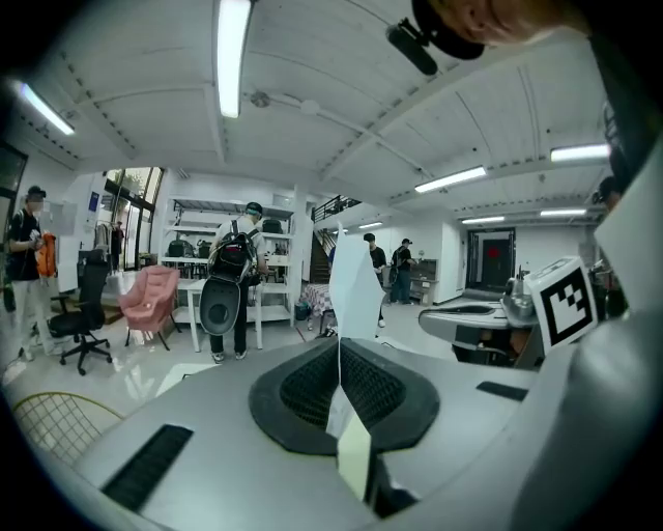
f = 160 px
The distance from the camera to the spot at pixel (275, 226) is two hundred twenty-nine centimetres.
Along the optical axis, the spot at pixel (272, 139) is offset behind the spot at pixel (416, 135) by twenty-nine centimetres.
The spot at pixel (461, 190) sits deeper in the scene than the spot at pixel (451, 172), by forty-nine centimetres.
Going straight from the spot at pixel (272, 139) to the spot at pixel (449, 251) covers five hundred twelve centimetres.
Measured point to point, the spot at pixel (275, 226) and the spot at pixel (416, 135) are two hundred forty-four centimetres apart.
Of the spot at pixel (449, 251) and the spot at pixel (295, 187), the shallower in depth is the spot at pixel (295, 187).
